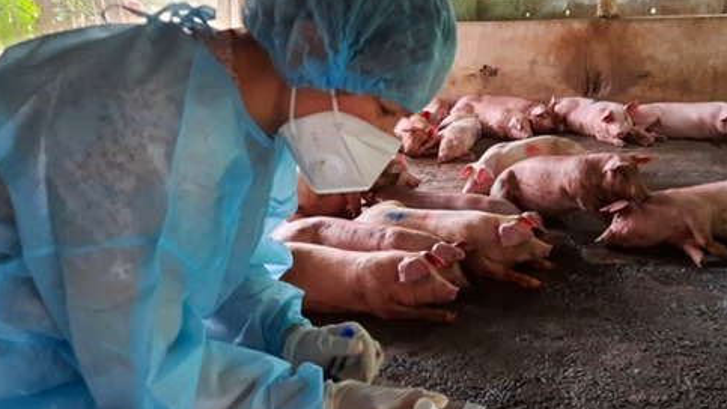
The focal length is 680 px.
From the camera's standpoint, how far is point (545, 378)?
8.31ft

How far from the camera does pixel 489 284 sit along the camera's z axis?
11.4ft

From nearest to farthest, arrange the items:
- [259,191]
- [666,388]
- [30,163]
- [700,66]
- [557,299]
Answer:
[30,163], [259,191], [666,388], [557,299], [700,66]

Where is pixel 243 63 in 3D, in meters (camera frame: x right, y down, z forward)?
(-0.26, -0.30, 1.49)

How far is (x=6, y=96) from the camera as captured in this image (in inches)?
51.1

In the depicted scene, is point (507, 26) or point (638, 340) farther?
point (507, 26)

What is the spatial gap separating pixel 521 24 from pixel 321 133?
7105 mm

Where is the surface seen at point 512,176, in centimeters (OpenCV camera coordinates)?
(104, -19, 470)

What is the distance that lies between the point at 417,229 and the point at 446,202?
29.8 inches

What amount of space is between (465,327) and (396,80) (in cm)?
180

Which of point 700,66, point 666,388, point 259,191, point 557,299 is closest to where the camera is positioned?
point 259,191

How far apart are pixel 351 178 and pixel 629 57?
6674 millimetres

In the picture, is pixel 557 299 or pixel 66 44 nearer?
pixel 66 44

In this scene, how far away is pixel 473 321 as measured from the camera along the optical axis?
3074 millimetres

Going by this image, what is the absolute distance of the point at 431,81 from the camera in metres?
1.52

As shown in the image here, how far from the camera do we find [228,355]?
4.86ft

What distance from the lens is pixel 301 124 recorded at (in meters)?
1.51

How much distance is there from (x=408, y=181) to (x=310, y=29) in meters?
3.55

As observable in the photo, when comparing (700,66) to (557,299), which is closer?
(557,299)

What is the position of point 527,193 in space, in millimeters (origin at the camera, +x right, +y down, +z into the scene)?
(1103, -76, 4541)

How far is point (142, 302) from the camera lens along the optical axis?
1.27 meters

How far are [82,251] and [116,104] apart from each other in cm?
27

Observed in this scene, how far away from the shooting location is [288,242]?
12.1ft
